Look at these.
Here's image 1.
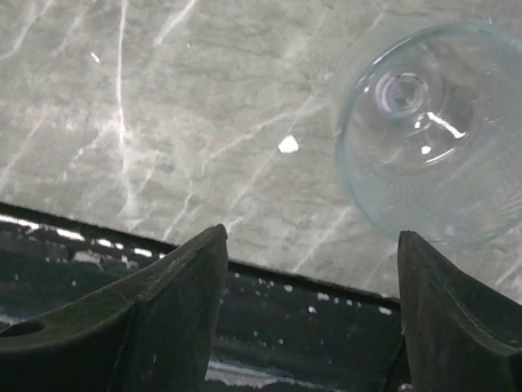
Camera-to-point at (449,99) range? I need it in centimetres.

Roughly 24.1 cm

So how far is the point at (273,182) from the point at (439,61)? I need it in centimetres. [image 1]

Roughly 10.5 cm

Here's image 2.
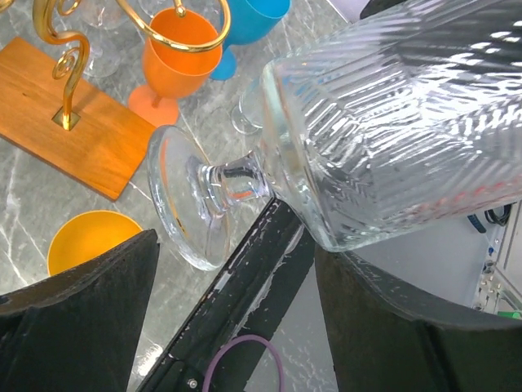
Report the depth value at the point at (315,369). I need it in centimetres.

Roughly 54.5 cm

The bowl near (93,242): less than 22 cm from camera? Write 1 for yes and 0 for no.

0

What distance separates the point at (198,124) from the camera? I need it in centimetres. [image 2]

Roughly 55.0 cm

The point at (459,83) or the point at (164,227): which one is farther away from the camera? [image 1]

The point at (164,227)

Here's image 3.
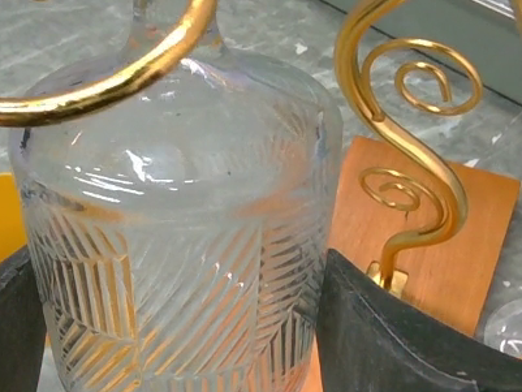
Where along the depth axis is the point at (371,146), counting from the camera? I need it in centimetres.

Roughly 43.8 cm

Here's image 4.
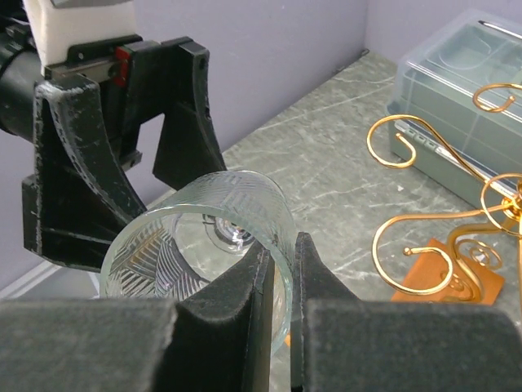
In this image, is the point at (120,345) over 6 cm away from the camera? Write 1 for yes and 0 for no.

0

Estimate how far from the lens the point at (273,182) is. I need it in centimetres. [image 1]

Roughly 26.6 cm

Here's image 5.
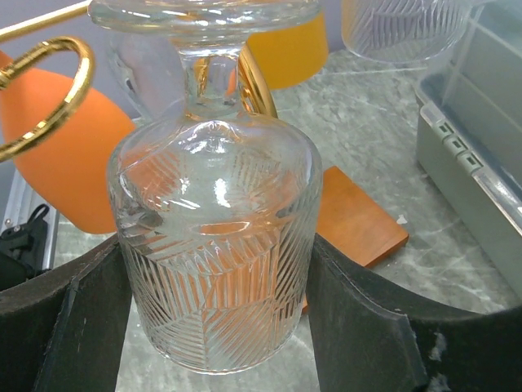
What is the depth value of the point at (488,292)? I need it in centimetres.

Roughly 35.0 cm

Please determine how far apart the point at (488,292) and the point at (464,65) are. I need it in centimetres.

Roughly 20.9 cm

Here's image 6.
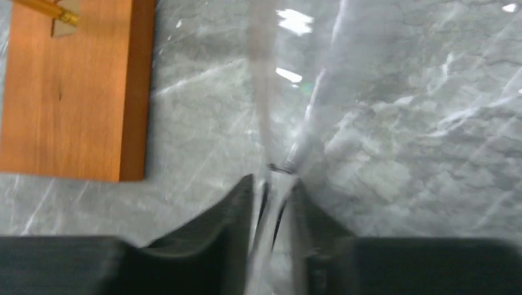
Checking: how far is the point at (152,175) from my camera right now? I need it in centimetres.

Roughly 20.3 cm

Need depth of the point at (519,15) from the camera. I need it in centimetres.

Roughly 12.2 cm

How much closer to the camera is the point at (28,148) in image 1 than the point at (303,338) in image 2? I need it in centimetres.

27.7 cm

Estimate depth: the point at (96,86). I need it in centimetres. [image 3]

Roughly 9.3 cm

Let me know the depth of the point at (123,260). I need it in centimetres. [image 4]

Roughly 13.5 cm

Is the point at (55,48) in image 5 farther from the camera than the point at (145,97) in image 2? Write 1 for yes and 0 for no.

0

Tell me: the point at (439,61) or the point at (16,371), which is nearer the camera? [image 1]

The point at (16,371)

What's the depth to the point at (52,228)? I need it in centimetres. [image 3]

Roughly 10.1 cm

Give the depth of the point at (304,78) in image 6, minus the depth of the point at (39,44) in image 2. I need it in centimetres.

-30.1 cm

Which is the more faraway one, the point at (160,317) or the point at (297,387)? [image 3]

The point at (297,387)

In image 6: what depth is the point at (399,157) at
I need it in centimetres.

Roughly 14.0 cm

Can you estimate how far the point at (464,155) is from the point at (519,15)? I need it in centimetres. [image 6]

Roughly 6.2 cm

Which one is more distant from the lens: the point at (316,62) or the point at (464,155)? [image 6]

The point at (316,62)

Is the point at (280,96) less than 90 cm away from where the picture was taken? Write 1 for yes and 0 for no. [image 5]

1

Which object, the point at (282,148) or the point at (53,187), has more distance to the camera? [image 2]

The point at (53,187)

